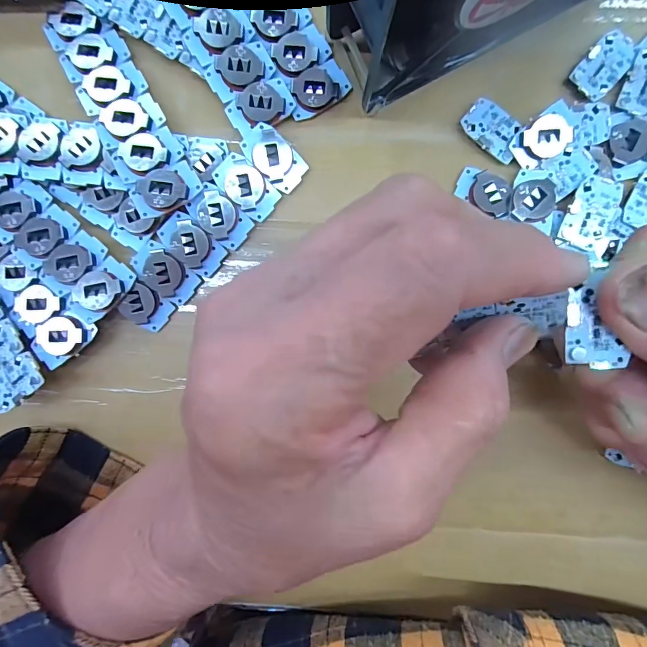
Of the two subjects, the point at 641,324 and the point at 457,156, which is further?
the point at 457,156

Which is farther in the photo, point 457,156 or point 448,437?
point 457,156

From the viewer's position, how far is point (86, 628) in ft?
0.406

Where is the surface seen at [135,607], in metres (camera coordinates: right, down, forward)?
(-0.059, 0.090, 0.126)

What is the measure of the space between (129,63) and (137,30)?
0.049 ft

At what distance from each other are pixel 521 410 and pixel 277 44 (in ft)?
0.666

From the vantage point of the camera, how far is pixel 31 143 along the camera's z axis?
0.174 metres

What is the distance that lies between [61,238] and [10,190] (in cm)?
3.4

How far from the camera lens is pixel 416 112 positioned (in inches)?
7.06

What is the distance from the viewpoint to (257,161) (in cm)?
17.3

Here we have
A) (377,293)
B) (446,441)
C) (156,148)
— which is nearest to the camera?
(377,293)

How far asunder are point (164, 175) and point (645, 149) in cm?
21.1

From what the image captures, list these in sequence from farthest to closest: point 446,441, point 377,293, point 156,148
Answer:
point 156,148 → point 446,441 → point 377,293

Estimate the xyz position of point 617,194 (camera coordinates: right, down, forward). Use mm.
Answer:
(126, -55, 164)

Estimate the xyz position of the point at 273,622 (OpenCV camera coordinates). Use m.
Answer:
(-0.023, 0.140, 0.186)

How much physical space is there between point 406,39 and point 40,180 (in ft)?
0.562

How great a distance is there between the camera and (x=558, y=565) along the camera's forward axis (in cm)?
18.6

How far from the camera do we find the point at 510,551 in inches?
7.44

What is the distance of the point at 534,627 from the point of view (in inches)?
6.15

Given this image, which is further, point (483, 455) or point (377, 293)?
point (483, 455)

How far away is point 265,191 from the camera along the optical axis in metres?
0.179

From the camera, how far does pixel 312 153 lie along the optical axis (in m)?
0.180

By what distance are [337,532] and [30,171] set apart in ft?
0.647
